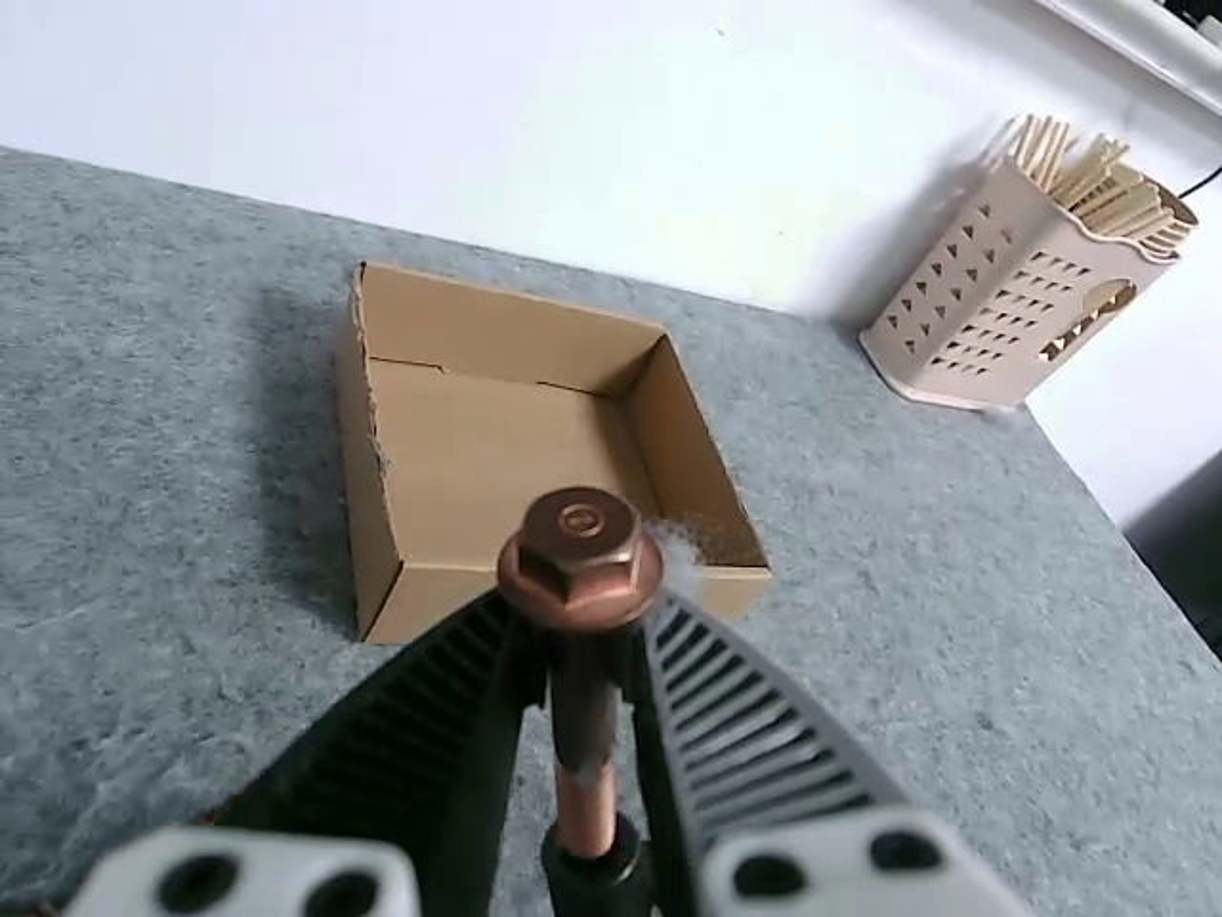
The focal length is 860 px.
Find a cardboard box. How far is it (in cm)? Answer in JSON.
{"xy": [485, 400], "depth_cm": 40.8}
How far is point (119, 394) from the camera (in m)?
0.320
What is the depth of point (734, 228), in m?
0.545
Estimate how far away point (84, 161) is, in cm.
39.4
